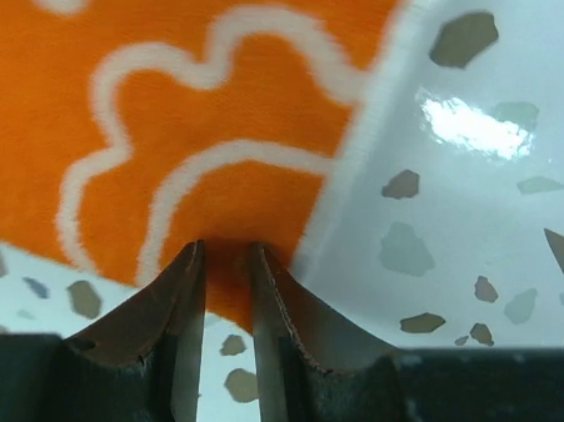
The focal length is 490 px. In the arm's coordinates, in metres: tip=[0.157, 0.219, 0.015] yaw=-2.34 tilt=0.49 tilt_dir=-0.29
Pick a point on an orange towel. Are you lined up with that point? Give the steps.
Orange towel: pixel (100, 79)
Spot straight below the gripper: (231, 244)
Error right in the image ≈ -0.037 m
Error up in the image ≈ 0.051 m
Image right, in the arm's axes = (cos(yaw), sin(yaw)) = (cos(-2.34), sin(-2.34)) = (-0.696, -0.718)
Image up, in the arm's axes = (-sin(yaw), cos(yaw)) = (0.718, -0.696)
Move = error right × image right + error up × image up = -0.037 × (-0.696, -0.718) + 0.051 × (0.718, -0.696) = (0.062, -0.009) m
Target = tip + move = (0.157, 0.219) + (0.062, -0.009) = (0.219, 0.210) m
Length of the move = √(0.062² + (-0.009)²) = 0.063 m
Lined up (within 0.02 m)? 0.063 ≥ 0.02, so no
